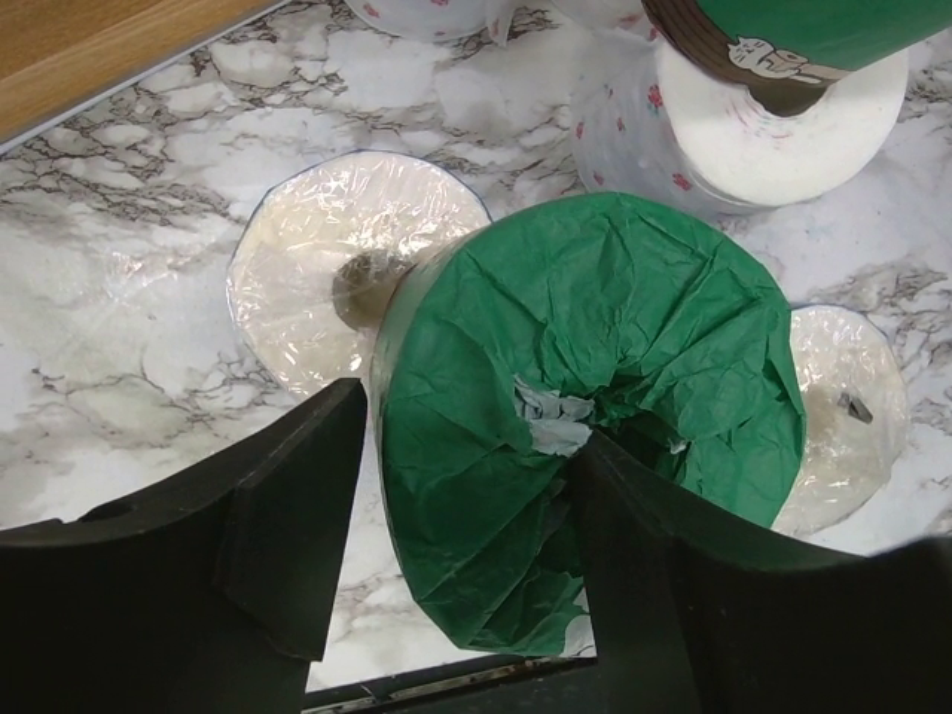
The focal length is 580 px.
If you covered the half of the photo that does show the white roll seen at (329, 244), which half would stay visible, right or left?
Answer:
right
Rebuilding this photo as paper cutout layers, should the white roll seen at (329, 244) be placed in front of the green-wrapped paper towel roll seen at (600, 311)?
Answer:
no
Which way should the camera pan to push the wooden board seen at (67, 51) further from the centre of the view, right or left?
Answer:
right
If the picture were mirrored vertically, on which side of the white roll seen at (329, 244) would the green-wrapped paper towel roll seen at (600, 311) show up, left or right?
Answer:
right
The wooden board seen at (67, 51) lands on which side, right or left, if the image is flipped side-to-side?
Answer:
right
